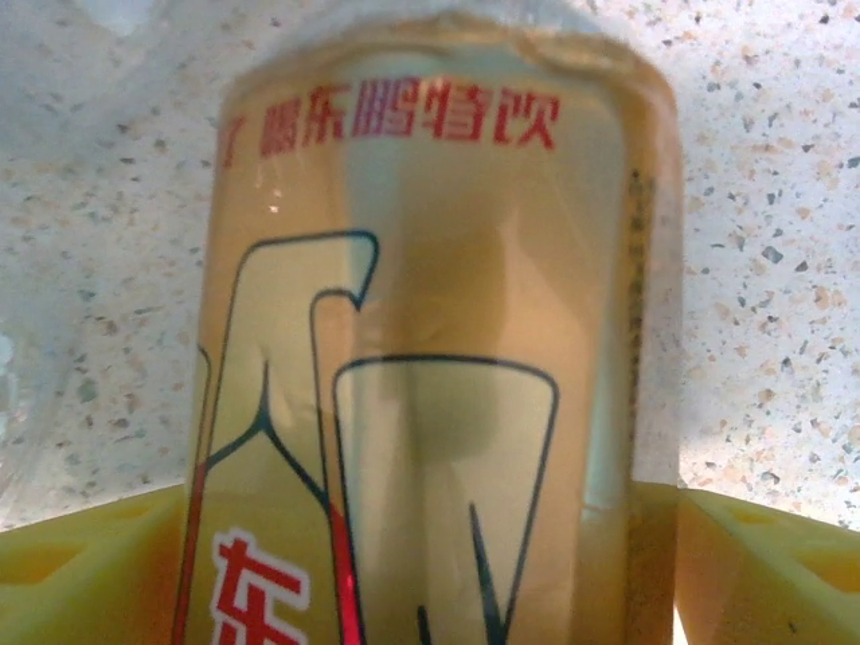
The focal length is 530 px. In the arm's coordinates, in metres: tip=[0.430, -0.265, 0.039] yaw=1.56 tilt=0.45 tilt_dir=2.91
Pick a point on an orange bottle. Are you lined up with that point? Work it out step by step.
Orange bottle: at (430, 323)
Where the gripper would land: (437, 513)
Error right in the image ~ -0.003 m
Error up in the image ~ 0.035 m
Image right, in the arm's axes = (cos(yaw), sin(yaw)) = (cos(1.56), sin(1.56)) = (0.011, 1.000)
Image up, in the arm's axes = (-sin(yaw), cos(yaw)) = (-1.000, 0.011)
Move = error right * image right + error up * image up = -0.003 * (0.011, 1.000) + 0.035 * (-1.000, 0.011) = (-0.035, -0.003) m
Goal = tip + move = (0.430, -0.265) + (-0.035, -0.003) = (0.395, -0.268) m
Distance to move = sqrt((-0.035)**2 + (-0.003)**2) = 0.035 m
Lined up (within 0.02 m)? 0.035 >= 0.02, so no
